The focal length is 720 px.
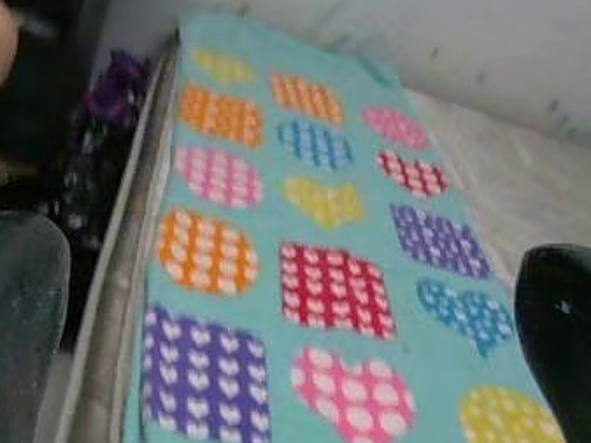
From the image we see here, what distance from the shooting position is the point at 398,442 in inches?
25.04

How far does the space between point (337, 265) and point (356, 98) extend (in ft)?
1.764

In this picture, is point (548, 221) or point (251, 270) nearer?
point (251, 270)

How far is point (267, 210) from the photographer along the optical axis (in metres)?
0.863

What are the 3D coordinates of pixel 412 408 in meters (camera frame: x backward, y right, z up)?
(-0.680, 0.109, -0.177)

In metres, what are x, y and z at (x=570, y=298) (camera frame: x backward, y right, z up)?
(-0.090, 0.034, -0.010)

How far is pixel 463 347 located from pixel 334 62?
0.759 m

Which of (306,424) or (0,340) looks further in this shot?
(306,424)

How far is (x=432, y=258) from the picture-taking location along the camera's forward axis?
3.047ft

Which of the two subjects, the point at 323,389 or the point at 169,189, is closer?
the point at 323,389

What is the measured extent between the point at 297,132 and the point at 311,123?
58mm

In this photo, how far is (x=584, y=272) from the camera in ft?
0.289

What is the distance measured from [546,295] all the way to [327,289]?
2.259ft

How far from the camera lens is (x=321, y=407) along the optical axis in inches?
24.98

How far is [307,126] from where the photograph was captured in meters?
1.106

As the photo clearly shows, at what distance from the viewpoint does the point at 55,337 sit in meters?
0.095

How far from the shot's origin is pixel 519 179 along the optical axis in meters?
1.291

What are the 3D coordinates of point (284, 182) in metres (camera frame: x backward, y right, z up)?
(-0.937, -0.016, 0.051)

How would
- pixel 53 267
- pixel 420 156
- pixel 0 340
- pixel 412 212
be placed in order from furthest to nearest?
pixel 420 156
pixel 412 212
pixel 53 267
pixel 0 340

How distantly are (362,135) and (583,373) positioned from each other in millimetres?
1090

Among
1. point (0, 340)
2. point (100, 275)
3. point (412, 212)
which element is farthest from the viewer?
point (412, 212)

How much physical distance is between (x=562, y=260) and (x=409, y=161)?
107.7cm

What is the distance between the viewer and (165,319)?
2.110 feet
